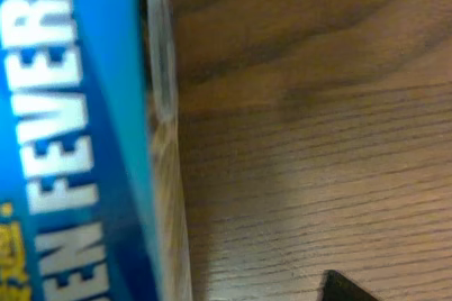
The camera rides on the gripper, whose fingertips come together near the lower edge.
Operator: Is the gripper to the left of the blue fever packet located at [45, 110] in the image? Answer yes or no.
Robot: No.
